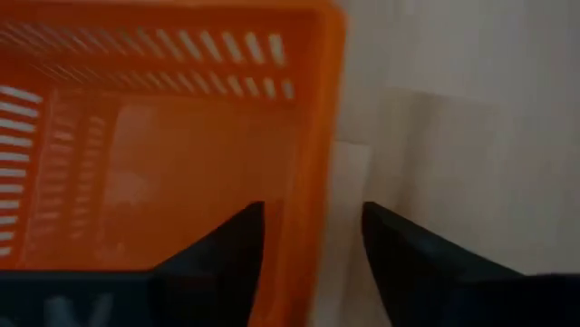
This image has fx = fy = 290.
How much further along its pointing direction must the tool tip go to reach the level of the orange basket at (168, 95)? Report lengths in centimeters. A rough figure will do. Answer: Approx. 4 centimeters.
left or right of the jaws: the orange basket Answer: Left.
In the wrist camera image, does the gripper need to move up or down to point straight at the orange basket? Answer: Up.
